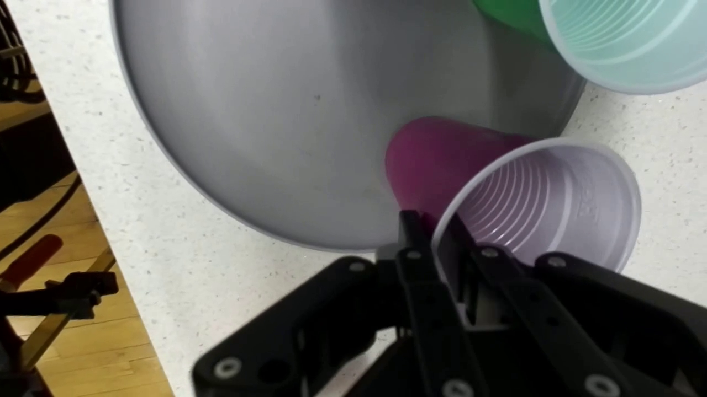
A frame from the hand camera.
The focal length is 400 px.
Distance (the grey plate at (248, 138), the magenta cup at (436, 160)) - 4.8 inches
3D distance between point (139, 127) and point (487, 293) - 8.6 inches
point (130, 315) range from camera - 51.7 inches
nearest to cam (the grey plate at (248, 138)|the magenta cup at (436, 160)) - the magenta cup
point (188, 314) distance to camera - 11.6 inches
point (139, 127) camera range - 9.3 inches
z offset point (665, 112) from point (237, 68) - 2.0 inches
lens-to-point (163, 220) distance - 10.3 inches
